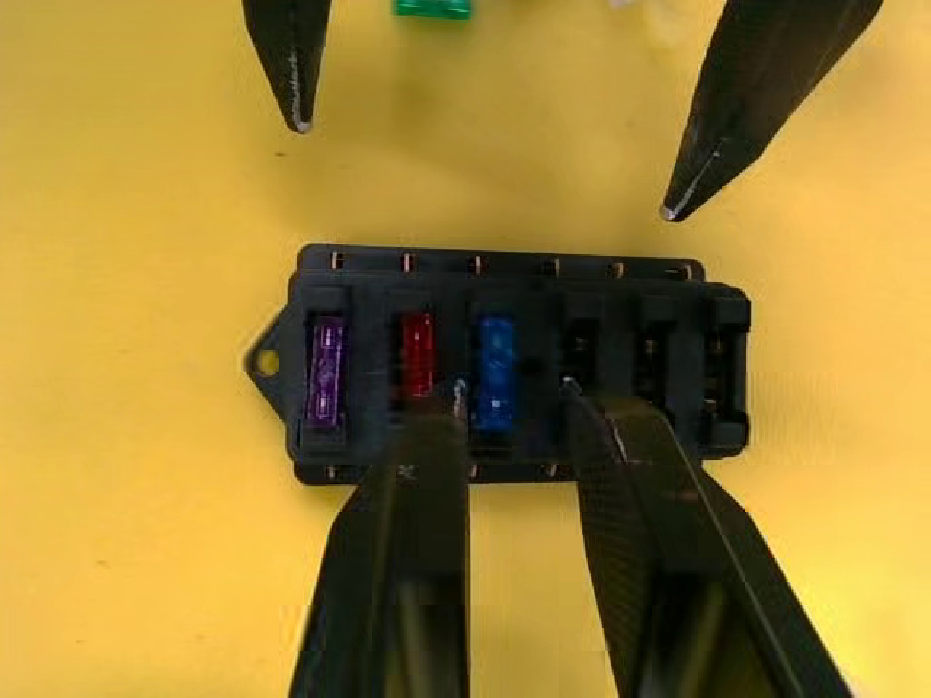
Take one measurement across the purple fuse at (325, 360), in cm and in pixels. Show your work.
Actual span ≈ 2.3 cm
Endpoints: (322, 427), (328, 316)
Span in the image = √((328 − 322)² + (427 − 316)²) = 111 px
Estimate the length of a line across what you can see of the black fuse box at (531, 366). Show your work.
Actual span ≈ 11.4 cm
Endpoints: (246, 363), (745, 369)
Span in the image = √((745 − 246)² + (369 − 363)²) = 499 px
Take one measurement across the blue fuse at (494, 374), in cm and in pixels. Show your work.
Actual span ≈ 2.5 cm
Endpoints: (494, 316), (494, 431)
Span in the image = 431 − 316 = 115 px
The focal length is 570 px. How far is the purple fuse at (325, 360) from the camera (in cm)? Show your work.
Depth = focal length × actual span ÷ span in the image = 570 × 2.3 ÷ 111 = 11.8 cm
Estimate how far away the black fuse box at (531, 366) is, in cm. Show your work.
Depth = focal length × actual span ÷ span in the image = 570 × 11.4 ÷ 499 = 13.0 cm
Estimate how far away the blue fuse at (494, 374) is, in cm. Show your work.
Depth = focal length × actual span ÷ span in the image = 570 × 2.5 ÷ 115 = 12.4 cm
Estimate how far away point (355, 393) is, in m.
0.12
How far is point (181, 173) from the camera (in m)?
0.13
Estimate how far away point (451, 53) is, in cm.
13.8
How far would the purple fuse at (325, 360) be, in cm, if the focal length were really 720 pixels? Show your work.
Depth = focal length × actual span ÷ span in the image = 720 × 2.3 ÷ 111 = 14.9 cm
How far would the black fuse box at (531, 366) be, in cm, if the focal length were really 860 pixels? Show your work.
Depth = focal length × actual span ÷ span in the image = 860 × 11.4 ÷ 499 = 19.6 cm
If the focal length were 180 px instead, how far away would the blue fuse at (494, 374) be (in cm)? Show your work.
Depth = focal length × actual span ÷ span in the image = 180 × 2.5 ÷ 115 = 3.9 cm
